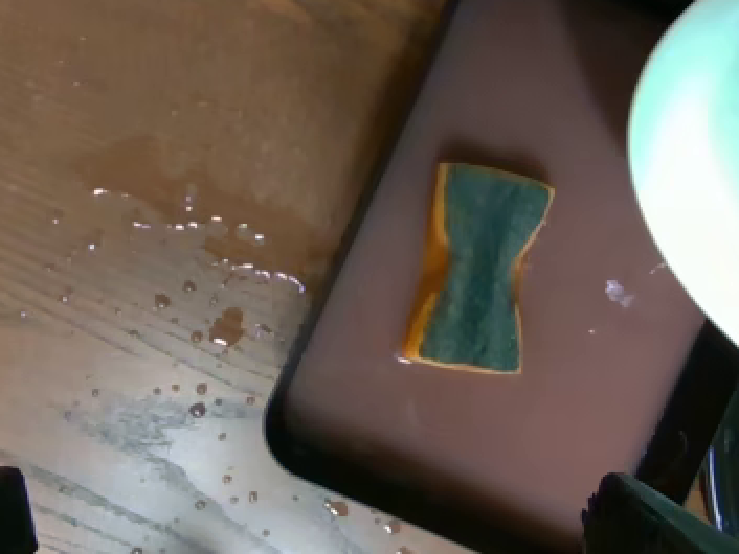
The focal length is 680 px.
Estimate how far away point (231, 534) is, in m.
0.338
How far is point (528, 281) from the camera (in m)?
0.331
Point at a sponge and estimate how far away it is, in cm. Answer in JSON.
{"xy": [488, 205], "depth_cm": 30.5}
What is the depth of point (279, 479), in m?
0.337
